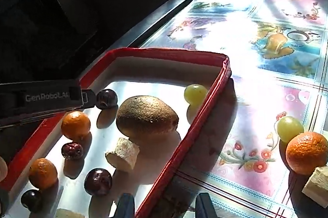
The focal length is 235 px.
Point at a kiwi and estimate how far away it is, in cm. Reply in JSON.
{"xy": [147, 120], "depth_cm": 21.4}
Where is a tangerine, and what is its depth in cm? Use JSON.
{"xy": [307, 153], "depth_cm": 14.5}
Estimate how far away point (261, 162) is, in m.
0.189
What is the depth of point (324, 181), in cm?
13.3
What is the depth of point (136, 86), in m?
0.310
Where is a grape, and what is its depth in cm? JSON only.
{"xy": [289, 126], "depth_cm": 17.9}
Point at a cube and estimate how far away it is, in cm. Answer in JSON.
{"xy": [323, 185], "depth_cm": 13.2}
